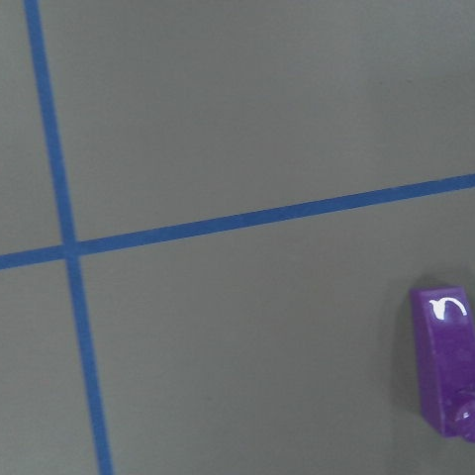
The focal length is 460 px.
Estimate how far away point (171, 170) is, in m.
0.33
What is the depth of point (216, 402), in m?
0.33
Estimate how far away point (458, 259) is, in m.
0.34
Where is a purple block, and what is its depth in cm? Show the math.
Location: (454, 406)
Edges: (430, 289), (463, 438)
Span in pixels = sqrt((463 - 430)^2 + (438 - 289)^2) = 153 px
Actual span: about 9.4 cm
Depth = focal length * actual span / span in pixels = 460 * 9.4 / 153 = 28.3 cm
